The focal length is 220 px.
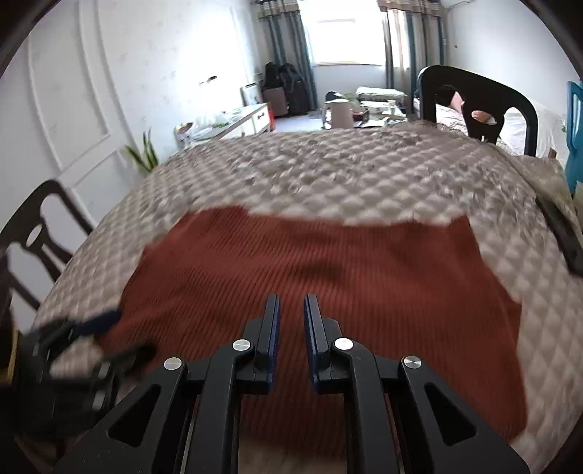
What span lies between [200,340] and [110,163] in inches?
64.44

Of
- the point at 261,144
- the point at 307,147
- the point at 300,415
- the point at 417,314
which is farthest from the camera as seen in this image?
the point at 261,144

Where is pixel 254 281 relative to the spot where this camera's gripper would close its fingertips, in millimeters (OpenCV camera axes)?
(-28, -9, 37)

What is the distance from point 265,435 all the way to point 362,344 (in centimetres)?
7.9

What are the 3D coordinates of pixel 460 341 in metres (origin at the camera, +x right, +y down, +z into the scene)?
(0.113, 0.064, 0.107)

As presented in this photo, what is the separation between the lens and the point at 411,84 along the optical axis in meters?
2.66

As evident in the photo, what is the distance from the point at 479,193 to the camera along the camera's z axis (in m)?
0.22

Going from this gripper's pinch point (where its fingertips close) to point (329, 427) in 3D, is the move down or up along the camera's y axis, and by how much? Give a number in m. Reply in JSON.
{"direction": "down", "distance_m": 0.063}

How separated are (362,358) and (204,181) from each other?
36.2cm

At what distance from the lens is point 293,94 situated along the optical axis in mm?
3120

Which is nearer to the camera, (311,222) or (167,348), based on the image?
(167,348)

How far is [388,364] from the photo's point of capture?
6.9 cm

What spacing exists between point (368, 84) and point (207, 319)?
4.27 meters

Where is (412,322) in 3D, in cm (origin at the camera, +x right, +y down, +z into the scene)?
(8.0, 5.0, 12.4)

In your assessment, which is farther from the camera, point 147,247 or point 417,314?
point 147,247

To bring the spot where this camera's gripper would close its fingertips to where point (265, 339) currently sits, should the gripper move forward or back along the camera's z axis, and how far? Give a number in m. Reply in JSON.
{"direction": "back", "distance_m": 0.048}

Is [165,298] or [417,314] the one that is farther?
[165,298]

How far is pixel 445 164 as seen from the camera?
28.2 centimetres

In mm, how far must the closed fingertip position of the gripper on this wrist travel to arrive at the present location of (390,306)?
67

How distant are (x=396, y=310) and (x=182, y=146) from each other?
1891mm

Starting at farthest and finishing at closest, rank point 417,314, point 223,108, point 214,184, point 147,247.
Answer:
1. point 223,108
2. point 214,184
3. point 147,247
4. point 417,314

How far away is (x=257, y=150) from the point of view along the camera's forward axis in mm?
408

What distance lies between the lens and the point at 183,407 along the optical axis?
0.166 ft

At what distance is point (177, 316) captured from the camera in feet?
0.48

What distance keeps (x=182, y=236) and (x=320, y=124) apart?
3.19 m

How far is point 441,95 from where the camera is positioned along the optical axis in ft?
6.59

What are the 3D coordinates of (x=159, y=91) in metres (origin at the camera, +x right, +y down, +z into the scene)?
(-1.107, -1.304, 1.339)
